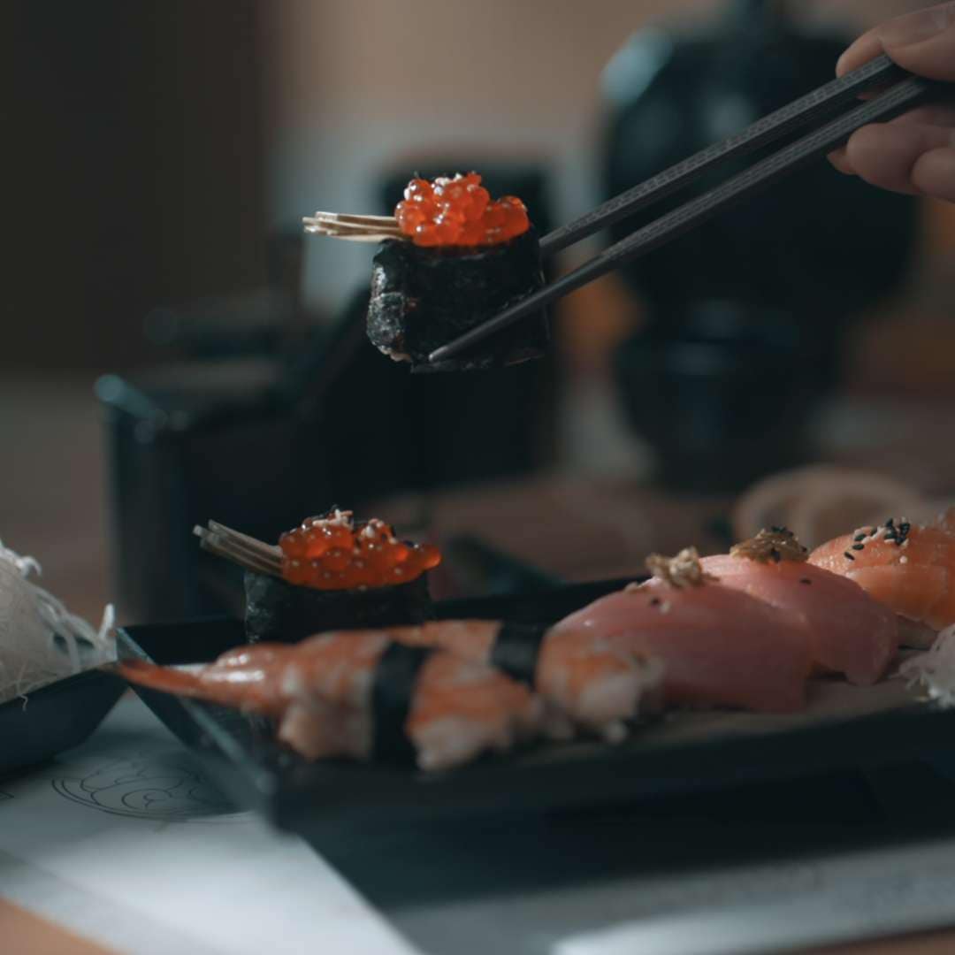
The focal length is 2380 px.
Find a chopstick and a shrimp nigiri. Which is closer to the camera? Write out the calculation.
Chopstick: pixel (711, 202), depth ≈ 61.7 cm
Shrimp nigiri: pixel (351, 693), depth ≈ 54.7 cm
Comparison: 54.7 < 61.7
Closer to the camera: shrimp nigiri
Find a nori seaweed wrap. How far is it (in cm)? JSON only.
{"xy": [327, 607], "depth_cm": 60.4}
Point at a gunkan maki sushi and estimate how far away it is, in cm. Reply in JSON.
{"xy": [327, 576], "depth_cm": 60.8}
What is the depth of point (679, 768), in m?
0.55
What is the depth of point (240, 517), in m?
0.87
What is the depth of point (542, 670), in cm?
55.7
